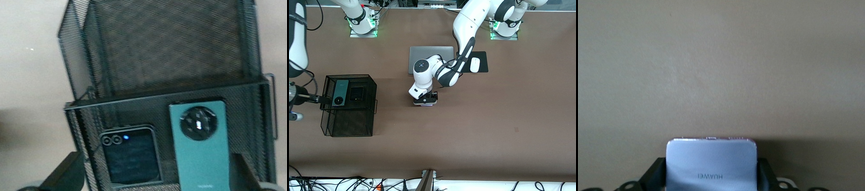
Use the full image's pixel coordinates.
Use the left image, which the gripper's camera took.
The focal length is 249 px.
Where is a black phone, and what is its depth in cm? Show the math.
Position in the image: (130, 154)
Edge pixels: (106, 160), (157, 152)
Apparent size = √((157 - 106)² + (160 - 152)²) = 52 px
Actual size ≈ 7.1 cm
Distance from the camera = focal length × actual size / apparent size = 249 × 7.1 / 52 = 34.0 cm
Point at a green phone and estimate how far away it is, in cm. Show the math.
Position in the image: (200, 153)
Edge pixels: (176, 156), (228, 152)
Apparent size = √((228 - 176)² + (156 - 152)²) = 52 px
Actual size ≈ 6.9 cm
Distance from the camera = focal length × actual size / apparent size = 249 × 6.9 / 52 = 33.0 cm
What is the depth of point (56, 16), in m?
0.429
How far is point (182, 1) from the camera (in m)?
0.407
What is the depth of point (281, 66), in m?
0.427
